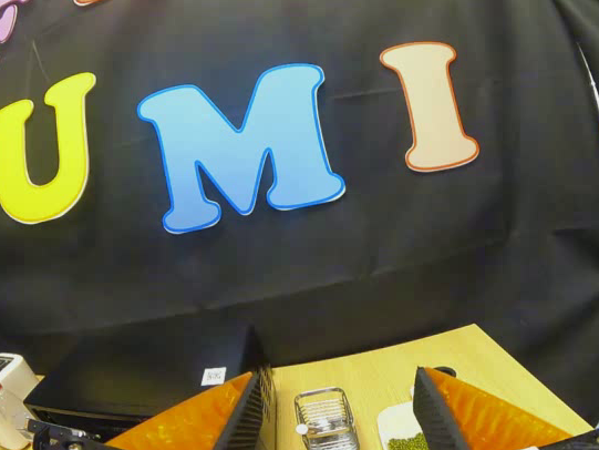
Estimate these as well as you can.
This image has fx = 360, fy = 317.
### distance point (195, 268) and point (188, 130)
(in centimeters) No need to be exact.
27 cm

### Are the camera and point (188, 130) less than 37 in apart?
yes

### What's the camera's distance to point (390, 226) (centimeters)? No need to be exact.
62 cm

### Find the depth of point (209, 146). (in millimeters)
572 mm

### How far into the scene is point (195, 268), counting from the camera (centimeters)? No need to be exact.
61 cm

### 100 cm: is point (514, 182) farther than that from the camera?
no

